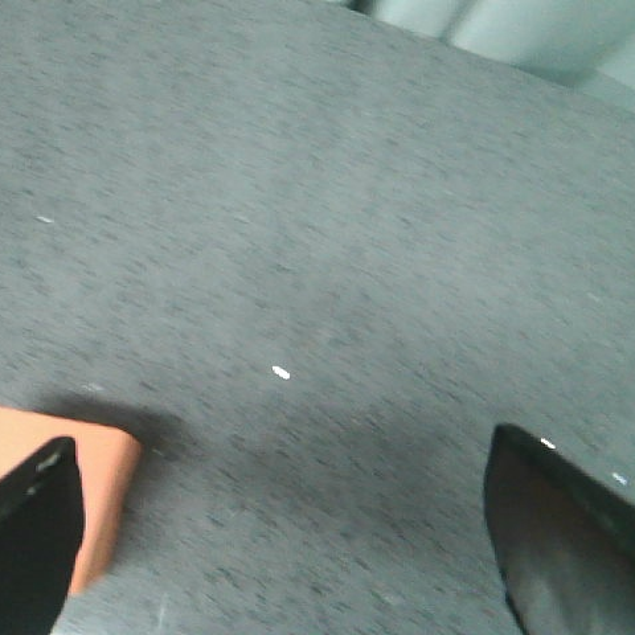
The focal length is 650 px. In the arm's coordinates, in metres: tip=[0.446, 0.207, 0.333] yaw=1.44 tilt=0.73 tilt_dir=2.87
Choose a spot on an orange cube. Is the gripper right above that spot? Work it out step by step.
Orange cube: pixel (8, 443)
Spot straight below the gripper: (243, 526)
Error right in the image: about -0.092 m
Error up in the image: about 0.028 m
Image right, in the arm's axes = (cos(yaw), sin(yaw)) = (cos(1.44), sin(1.44)) = (0.130, 0.991)
Image up, in the arm's axes = (-sin(yaw), cos(yaw)) = (-0.991, 0.130)
Move = error right * image right + error up * image up = -0.092 * (0.130, 0.991) + 0.028 * (-0.991, 0.130) = (-0.040, -0.088) m
New position = tip + move = (0.446, 0.207) + (-0.040, -0.088) = (0.406, 0.119) m
Distance to move = sqrt((-0.040)^2 + (-0.088)^2) = 0.097 m
Lined up (within 0.02 m)? 0.097 >= 0.02, so no
